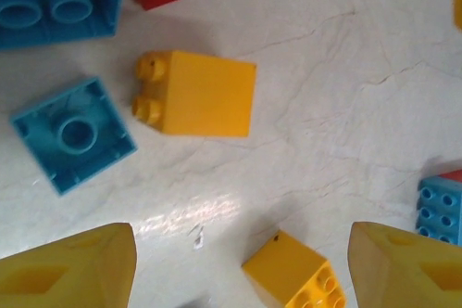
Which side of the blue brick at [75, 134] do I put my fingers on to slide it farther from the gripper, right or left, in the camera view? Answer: right
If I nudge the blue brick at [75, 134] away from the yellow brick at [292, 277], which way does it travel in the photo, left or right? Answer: left
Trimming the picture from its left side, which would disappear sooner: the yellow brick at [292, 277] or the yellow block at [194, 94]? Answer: the yellow block
